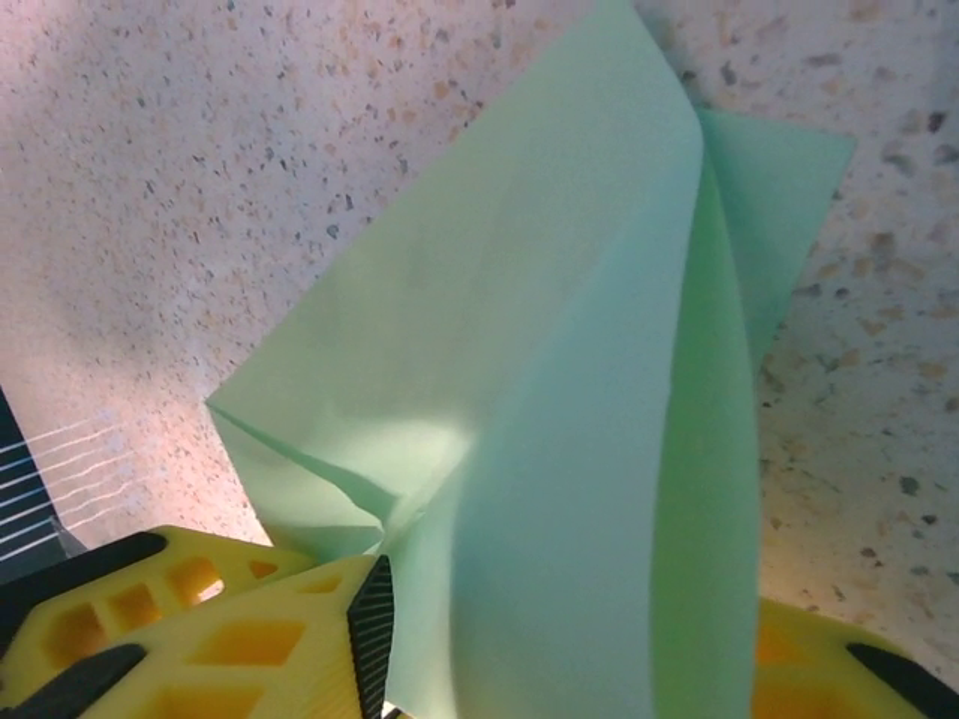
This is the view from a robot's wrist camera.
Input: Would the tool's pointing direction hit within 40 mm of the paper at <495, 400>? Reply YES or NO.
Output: YES
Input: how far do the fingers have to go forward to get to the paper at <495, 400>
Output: 1.0 in
